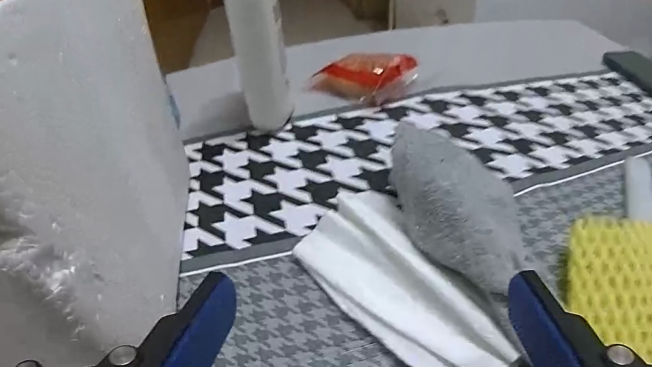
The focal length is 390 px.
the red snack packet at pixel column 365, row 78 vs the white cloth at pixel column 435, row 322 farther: the red snack packet
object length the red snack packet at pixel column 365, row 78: 9.2 cm
